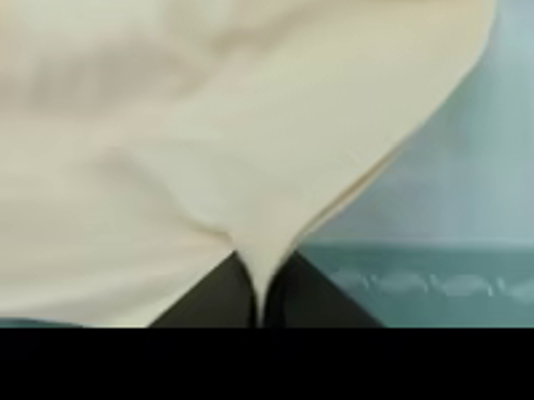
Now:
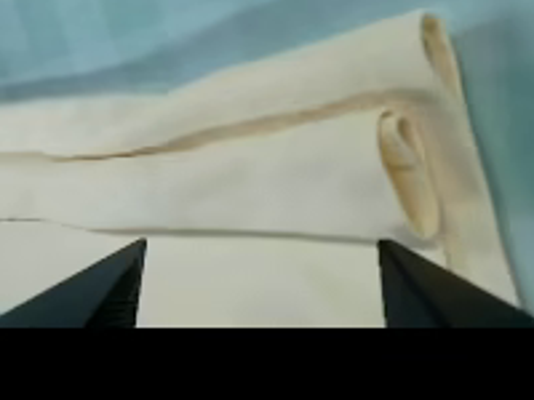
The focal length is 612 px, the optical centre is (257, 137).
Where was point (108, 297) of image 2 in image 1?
on the gripper
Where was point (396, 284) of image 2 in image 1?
on the gripper
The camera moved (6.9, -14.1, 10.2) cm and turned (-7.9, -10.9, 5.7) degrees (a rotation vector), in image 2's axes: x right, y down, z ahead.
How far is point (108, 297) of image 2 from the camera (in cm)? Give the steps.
Same point in image 1: it moves with the camera, so can't triangulate
Estimated depth ≈ 15.5 cm
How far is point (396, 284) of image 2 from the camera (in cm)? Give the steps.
Same point in image 1: it moves with the camera, so can't triangulate
Estimated depth ≈ 17.6 cm
